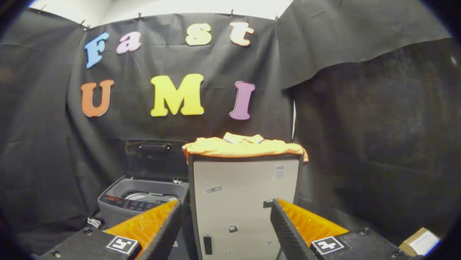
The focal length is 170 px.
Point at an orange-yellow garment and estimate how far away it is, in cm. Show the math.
Position in the image: (252, 146)
Opposite edges: (186, 144), (304, 150)
Span in pixels = √((304 − 186)² + (150 − 144)²) = 118 px
Real span ≈ 38.8 cm
Depth = focal length × real span ÷ span in pixels = 170 × 38.8 ÷ 118 = 55.9 cm
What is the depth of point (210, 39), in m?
1.075
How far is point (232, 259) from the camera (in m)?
0.637
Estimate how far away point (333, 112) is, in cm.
74.4
